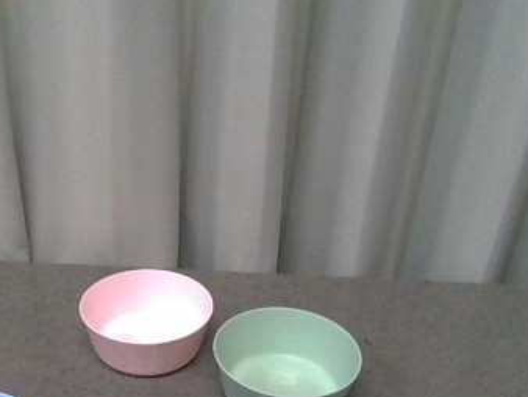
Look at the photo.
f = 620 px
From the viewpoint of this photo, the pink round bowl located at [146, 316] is 0.612 meters away.
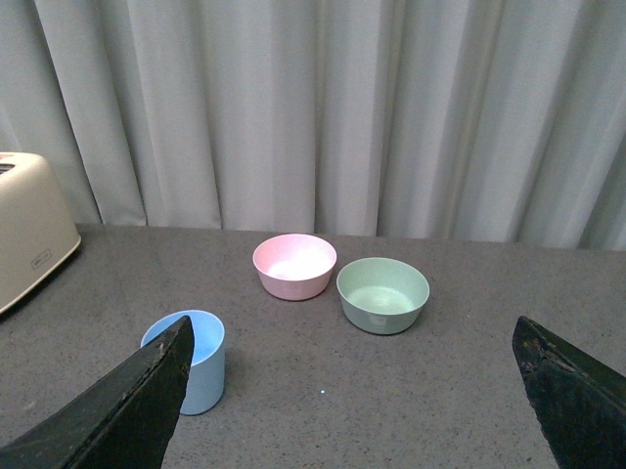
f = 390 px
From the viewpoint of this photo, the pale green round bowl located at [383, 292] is 0.551 meters away.
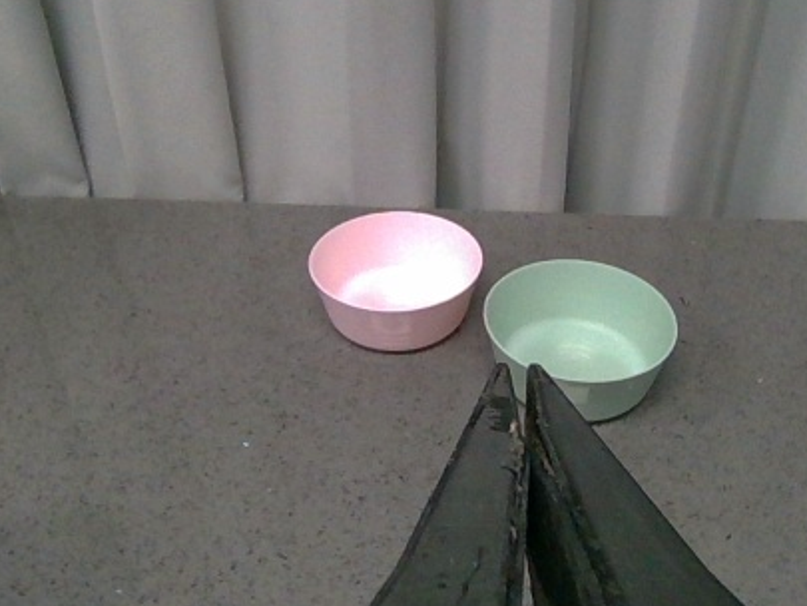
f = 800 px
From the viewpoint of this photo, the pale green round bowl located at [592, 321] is 0.544 meters away.
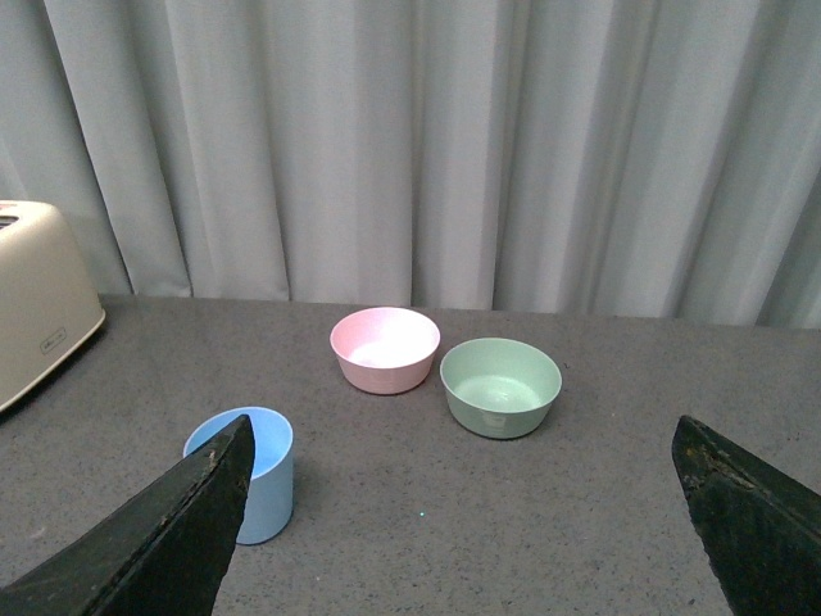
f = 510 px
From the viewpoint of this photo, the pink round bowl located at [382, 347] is 0.612 meters away.
